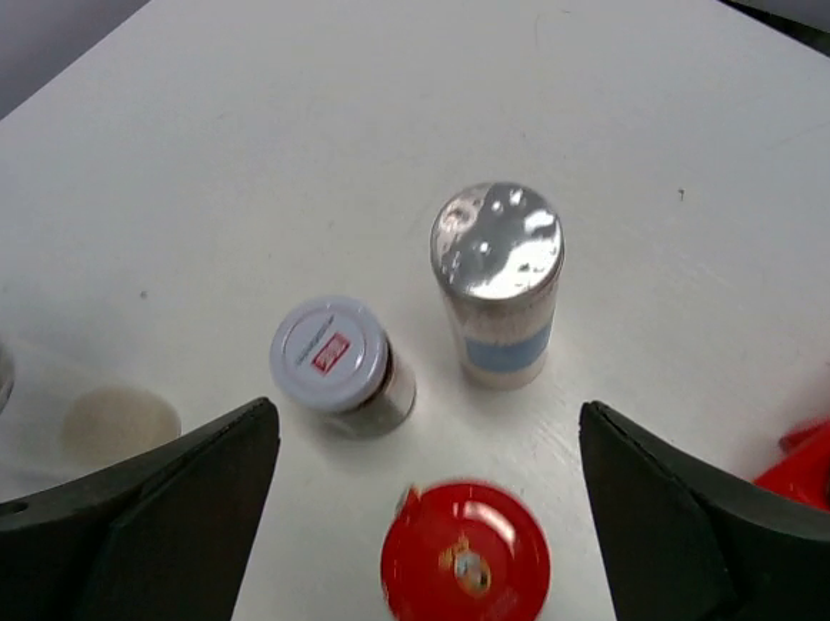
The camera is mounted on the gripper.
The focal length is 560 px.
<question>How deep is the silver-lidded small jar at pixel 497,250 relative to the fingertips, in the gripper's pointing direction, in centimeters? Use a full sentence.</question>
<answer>Along where the gripper points, the separation between its tips and the silver-lidded small jar at pixel 497,250 is 10.3 cm.</answer>
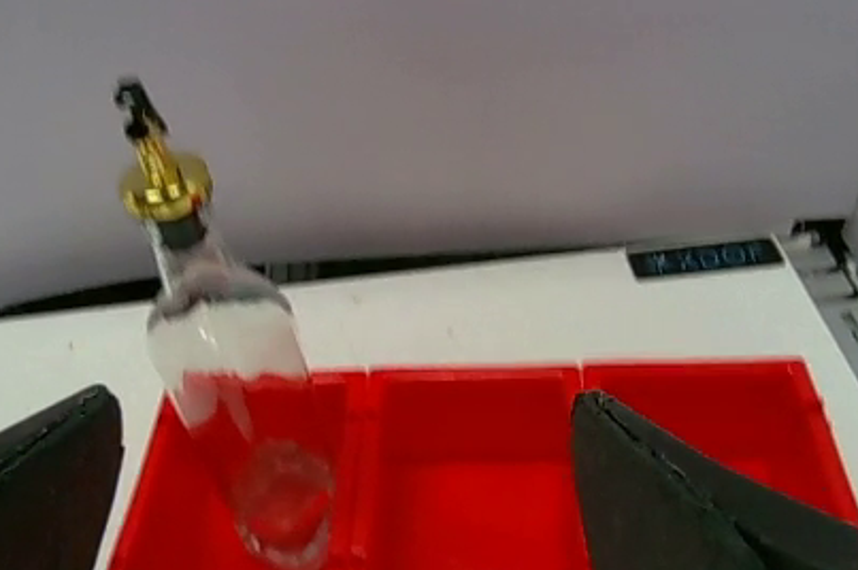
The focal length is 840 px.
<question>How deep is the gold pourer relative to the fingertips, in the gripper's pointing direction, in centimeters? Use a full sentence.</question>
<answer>Along where the gripper points, the separation between its tips and the gold pourer is 15.2 cm.</answer>
